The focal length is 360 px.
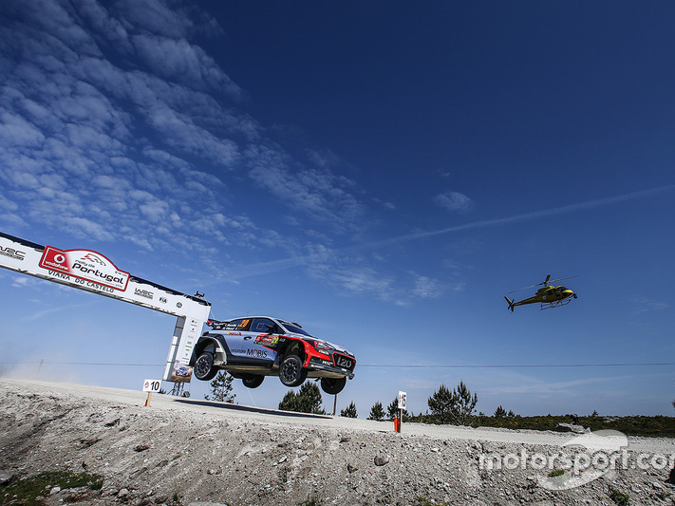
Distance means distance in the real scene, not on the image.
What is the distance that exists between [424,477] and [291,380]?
5.60 m

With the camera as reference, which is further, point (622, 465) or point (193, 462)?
point (193, 462)

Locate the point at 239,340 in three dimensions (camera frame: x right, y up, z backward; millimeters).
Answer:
(-3560, -3214, -12870)

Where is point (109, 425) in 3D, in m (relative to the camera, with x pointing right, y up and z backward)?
(-6.37, -4.86, -9.80)

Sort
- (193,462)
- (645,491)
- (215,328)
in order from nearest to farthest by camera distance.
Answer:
(645,491) → (193,462) → (215,328)

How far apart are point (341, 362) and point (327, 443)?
4.11 m

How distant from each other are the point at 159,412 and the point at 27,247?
1230 cm

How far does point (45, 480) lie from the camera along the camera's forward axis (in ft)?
26.6

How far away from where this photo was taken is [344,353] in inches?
472

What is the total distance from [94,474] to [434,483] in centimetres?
761

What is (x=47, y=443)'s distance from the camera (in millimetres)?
9462

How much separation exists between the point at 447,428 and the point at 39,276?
19070mm

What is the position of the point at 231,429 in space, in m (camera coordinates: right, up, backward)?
(-2.64, -4.40, -8.77)

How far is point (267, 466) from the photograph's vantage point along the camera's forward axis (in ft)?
23.8

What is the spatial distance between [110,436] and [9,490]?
2.10 m

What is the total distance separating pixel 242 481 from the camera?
705cm

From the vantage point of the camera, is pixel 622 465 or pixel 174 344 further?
pixel 174 344

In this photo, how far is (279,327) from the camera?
12.2 meters

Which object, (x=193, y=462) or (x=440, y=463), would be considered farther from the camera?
(x=193, y=462)

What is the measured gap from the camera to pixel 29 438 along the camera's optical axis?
980 centimetres

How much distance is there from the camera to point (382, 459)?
22.5 feet

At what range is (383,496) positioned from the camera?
601cm

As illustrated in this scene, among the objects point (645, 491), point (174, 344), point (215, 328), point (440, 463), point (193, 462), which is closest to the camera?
point (645, 491)
